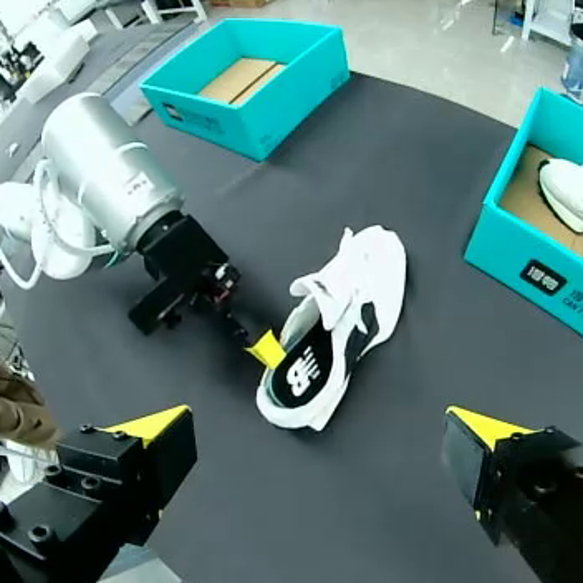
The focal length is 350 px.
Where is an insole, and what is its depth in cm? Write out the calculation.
Location: (297, 383)
Edges: (286, 353), (326, 380)
Size in pixels = √((326 − 286)² + (380 − 353)²) = 48 px
Actual size ≈ 5.5 cm
Distance = focal length × actual size ÷ size in pixels = 350 × 5.5 ÷ 48 = 40.1 cm
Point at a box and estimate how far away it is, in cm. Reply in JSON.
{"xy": [252, 126], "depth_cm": 54.3}
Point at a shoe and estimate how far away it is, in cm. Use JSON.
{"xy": [348, 310], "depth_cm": 38.0}
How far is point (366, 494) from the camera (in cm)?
38.7
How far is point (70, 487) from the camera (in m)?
0.06
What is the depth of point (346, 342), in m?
0.39
